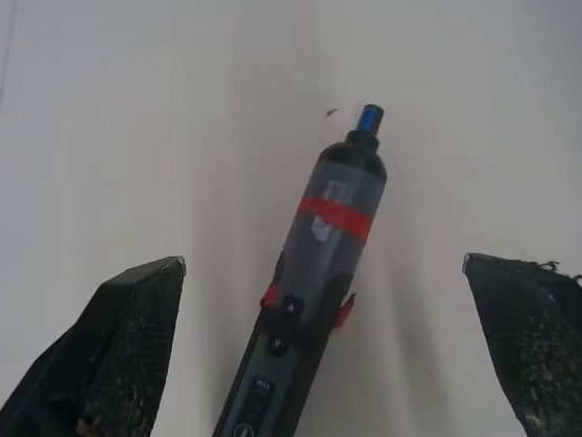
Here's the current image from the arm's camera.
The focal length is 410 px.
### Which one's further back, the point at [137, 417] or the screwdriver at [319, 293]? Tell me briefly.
The screwdriver at [319, 293], by depth.

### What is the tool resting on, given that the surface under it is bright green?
The surface isn't green; it's pale grey or white.

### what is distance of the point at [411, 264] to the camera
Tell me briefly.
Roughly 17 cm.

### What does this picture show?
A dark pen-shaped electric tool, apparently an electric screwdriver, lies on a pale surface between two black gripper fingers.

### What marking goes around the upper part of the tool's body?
A red band

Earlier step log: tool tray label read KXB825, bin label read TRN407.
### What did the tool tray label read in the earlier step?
KXB825

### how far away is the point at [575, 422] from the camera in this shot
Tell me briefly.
Approximately 6 cm.

